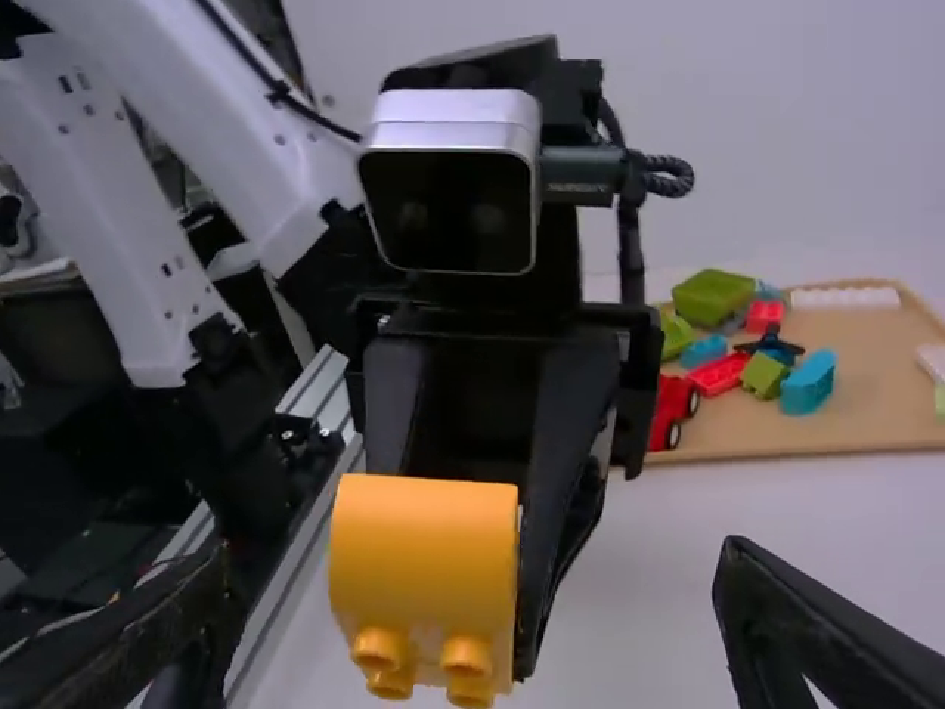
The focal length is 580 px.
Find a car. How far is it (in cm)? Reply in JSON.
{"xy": [677, 395], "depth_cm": 49.6}
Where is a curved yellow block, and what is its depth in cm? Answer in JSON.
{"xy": [424, 550], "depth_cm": 9.5}
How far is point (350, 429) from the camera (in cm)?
58.0
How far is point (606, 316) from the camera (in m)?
0.181
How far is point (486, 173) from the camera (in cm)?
13.1
